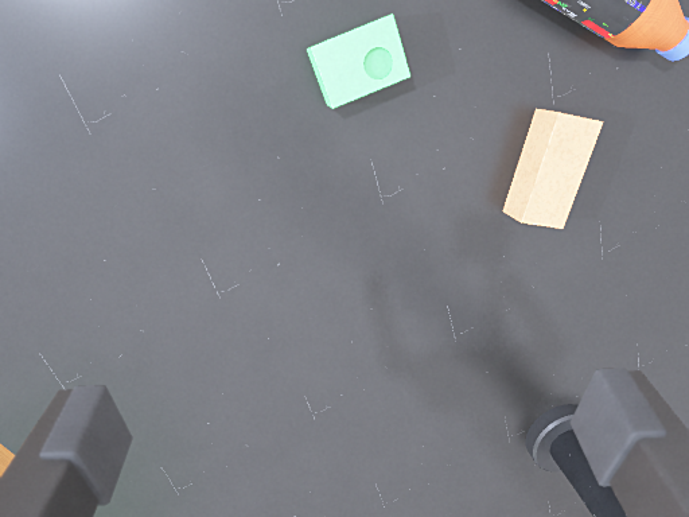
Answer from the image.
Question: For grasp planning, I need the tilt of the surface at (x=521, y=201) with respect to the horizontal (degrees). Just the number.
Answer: 89

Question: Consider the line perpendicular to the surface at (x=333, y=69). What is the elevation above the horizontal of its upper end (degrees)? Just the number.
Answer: 90

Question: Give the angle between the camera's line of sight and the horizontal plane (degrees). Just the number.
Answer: 66

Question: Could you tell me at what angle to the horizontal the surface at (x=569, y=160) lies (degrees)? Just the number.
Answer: 0

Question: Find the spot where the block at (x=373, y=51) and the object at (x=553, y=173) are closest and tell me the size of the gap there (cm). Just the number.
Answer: 13

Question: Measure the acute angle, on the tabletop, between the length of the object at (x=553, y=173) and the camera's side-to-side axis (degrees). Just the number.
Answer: 79

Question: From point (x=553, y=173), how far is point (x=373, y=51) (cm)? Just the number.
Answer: 18

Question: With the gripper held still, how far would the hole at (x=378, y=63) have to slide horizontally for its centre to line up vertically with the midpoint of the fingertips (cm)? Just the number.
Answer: 10

